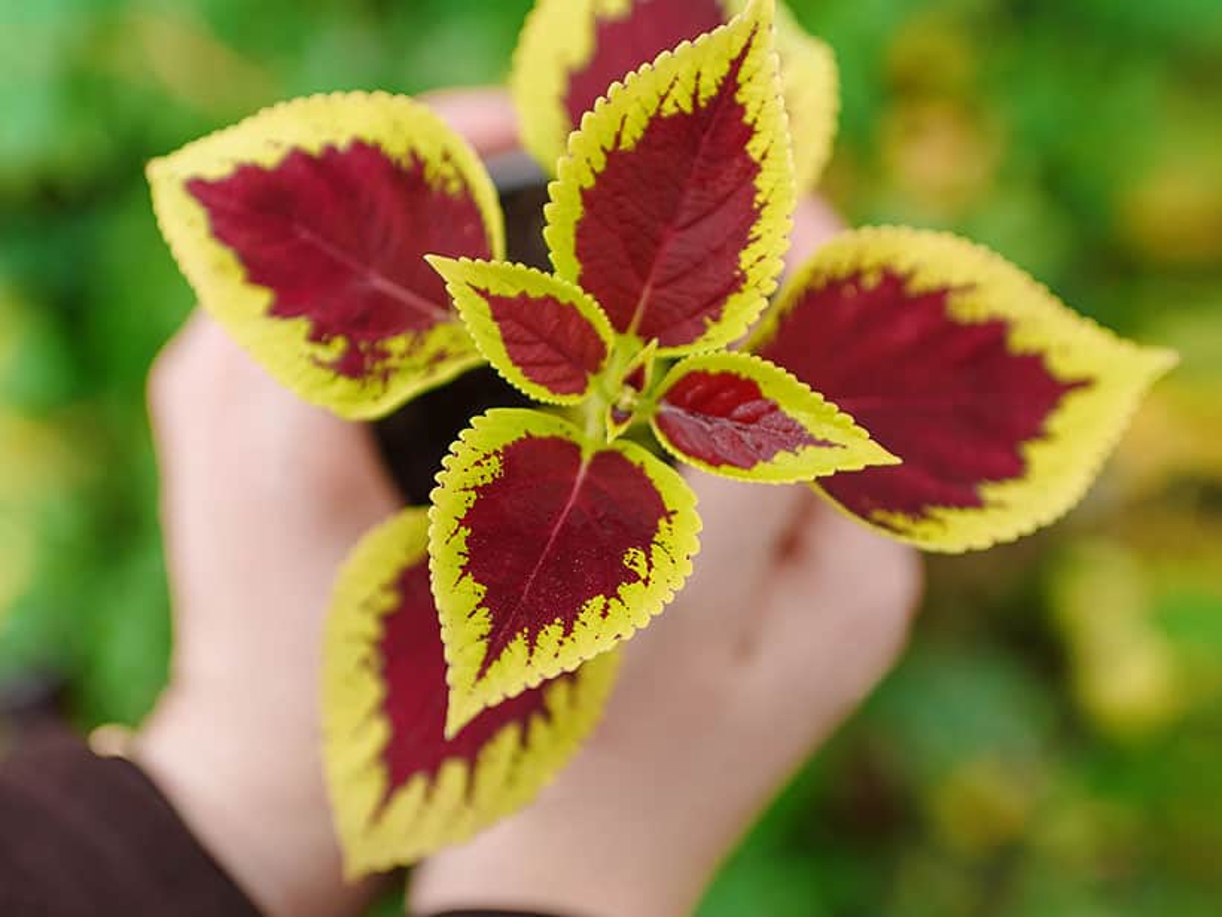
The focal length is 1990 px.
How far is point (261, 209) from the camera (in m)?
0.36
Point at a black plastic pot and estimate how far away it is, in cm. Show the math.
Pixel: (480, 384)
Opposite edges: (405, 500), (539, 165)
Span in pixels = √((539 − 405)² + (500 − 165)²) = 361 px
Real span ≈ 7.8 cm
Distance from the camera = focal length × real span ÷ span in pixels = 1990 × 7.8 ÷ 361 = 43.0 cm
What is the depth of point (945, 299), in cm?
37.7
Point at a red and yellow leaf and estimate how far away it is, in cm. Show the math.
Pixel: (956, 384)
Opposite edges: (794, 279), (1094, 469)
Span in pixels = √((1094 − 794)² + (469 − 279)²) = 355 px
Real span ≈ 6.7 cm
Distance from the camera = focal length × real span ÷ span in pixels = 1990 × 6.7 ÷ 355 = 37.6 cm
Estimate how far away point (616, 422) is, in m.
0.35
